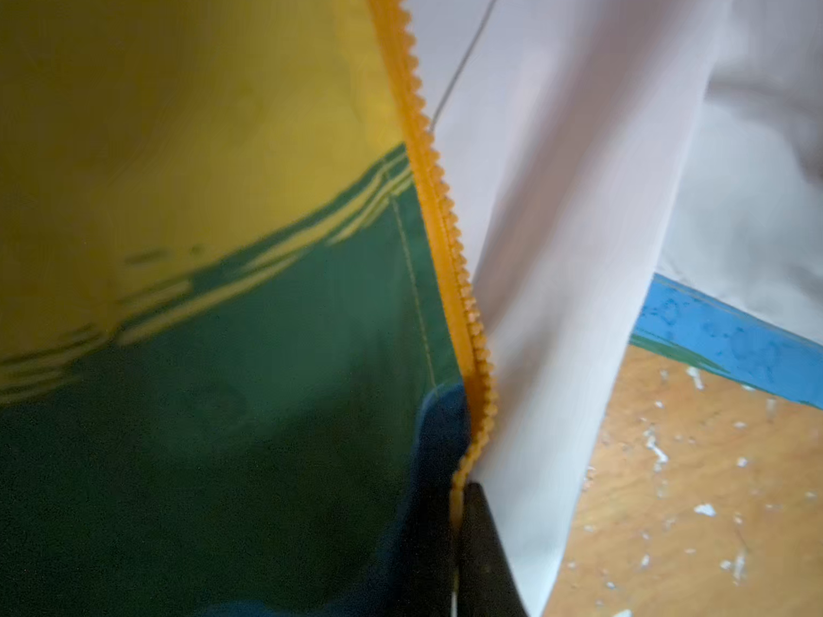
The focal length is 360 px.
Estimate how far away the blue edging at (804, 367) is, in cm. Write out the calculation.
Real size ~ 2.3 cm
Edge pixels: (792, 400), (814, 343)
Size in the image = sqrt((814 - 792)**2 + (400 - 343)**2) = 61 px
Depth = focal length * real size / size in the image = 360 * 2.3 / 61 = 13.6 cm
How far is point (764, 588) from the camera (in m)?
0.16
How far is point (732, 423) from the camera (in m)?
0.14
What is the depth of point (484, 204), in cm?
9.0
